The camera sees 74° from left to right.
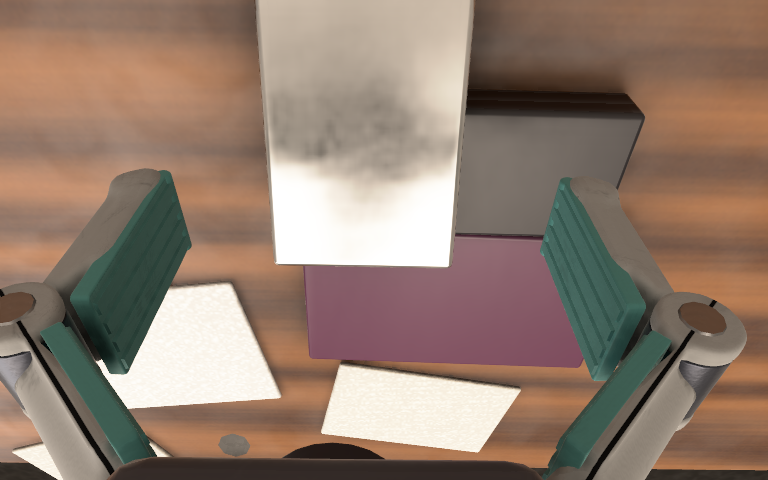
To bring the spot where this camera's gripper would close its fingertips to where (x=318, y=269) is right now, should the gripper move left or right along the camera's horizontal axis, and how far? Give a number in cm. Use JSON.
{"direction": "left", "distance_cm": 2.1}

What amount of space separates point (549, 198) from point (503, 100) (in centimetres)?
3.9

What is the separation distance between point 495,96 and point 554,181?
35 mm

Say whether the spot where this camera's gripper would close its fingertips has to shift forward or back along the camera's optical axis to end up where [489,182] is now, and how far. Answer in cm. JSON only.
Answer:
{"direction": "forward", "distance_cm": 3.8}

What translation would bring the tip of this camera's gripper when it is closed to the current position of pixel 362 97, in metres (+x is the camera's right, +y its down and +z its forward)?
(-0.002, -0.033, 0.012)

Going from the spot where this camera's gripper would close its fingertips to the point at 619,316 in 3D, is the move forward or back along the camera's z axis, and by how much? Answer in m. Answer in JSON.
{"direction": "back", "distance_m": 0.038}

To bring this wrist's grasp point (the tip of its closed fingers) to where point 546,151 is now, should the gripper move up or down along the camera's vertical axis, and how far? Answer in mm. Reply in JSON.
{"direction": "up", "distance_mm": 21}

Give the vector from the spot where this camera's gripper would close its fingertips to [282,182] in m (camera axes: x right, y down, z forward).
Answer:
(-0.027, -0.010, 0.023)

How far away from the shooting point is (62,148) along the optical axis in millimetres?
187

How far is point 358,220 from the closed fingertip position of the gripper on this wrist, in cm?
2.8

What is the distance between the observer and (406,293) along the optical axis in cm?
21.3

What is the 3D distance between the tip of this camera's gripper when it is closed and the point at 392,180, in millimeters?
26

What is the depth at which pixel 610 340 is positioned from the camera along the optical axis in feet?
0.335

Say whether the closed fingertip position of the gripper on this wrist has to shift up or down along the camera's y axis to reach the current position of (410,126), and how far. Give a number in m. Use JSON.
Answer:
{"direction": "up", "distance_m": 0.026}

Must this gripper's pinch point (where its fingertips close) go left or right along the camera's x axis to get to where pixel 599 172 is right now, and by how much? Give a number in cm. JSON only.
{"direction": "right", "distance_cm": 7.7}

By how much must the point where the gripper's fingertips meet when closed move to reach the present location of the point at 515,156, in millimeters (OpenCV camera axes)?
(48, -19, 32)

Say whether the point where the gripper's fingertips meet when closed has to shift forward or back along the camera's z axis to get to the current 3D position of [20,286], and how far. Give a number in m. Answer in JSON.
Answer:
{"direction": "back", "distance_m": 0.042}

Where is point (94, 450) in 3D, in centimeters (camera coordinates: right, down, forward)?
(-4.1, 3.0, 7.3)

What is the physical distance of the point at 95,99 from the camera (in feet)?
0.574

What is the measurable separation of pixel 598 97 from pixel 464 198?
5.4 cm
